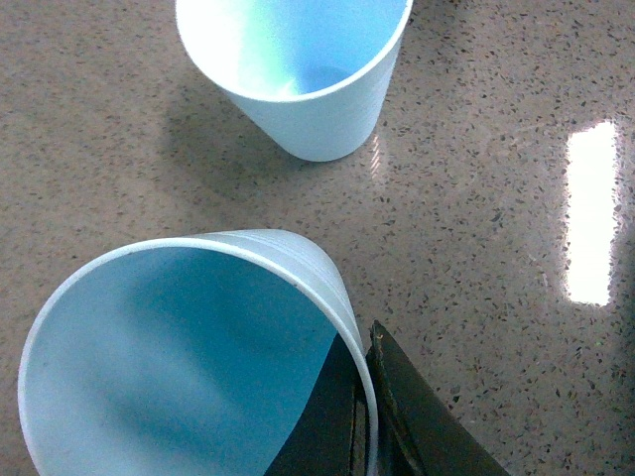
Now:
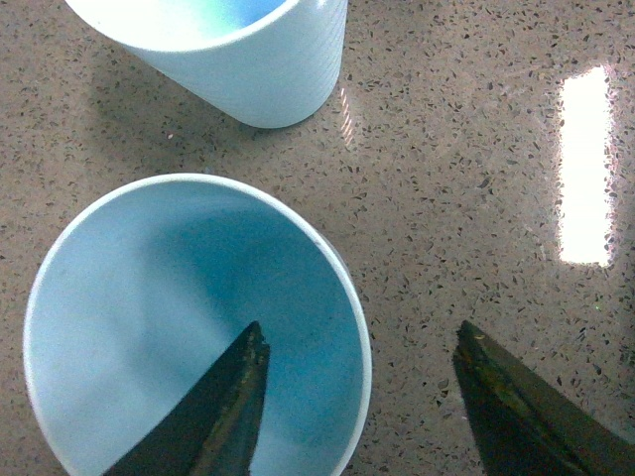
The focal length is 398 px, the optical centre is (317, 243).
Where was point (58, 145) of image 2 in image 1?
[132, 164]
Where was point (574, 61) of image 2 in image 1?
[574, 122]
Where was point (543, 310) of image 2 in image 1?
[544, 330]
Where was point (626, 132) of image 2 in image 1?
[617, 182]
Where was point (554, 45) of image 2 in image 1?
[557, 107]
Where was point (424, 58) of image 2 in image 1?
[448, 111]
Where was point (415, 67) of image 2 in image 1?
[440, 119]
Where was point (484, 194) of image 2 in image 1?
[495, 227]
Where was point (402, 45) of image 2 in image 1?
[430, 100]
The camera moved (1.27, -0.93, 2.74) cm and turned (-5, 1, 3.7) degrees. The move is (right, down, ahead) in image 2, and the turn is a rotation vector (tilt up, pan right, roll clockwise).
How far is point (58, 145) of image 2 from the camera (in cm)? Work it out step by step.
Match in image 1: (132, 164)
Lens distortion: small
With the camera's turn undone = (132, 164) rotated by (5, -1, -3.7) degrees = (114, 139)
Parallax in x = 114 − 58 = 56 px
Pixels from centre = 114 − 317 = -203 px
Depth = (focal length × move right − pixels from centre × move ahead) ÷ parallax = (398 × 1.27 − (-203) × 2.74) ÷ 56 = (505.46 − (-556.22)) ÷ 56 = 1061.68 ÷ 56 = 19.0 cm
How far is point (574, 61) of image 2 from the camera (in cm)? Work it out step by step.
Match in image 1: (574, 122)
Lens distortion: small
With the camera's turn undone = (574, 122) rotated by (5, -1, -3.7) degrees = (563, 68)
Parallax in x = 563 − 574 = -11 px
Pixels from centre = 563 − 317 = 246 px
Depth = (focal length × move right − pixels from centre × move ahead) ÷ parallax = (398 × 1.27 − 246 × 2.74) ÷ (-11) = (505.46 − 674.04) ÷ (-11) = -168.58 ÷ (-11) = 15.3 cm
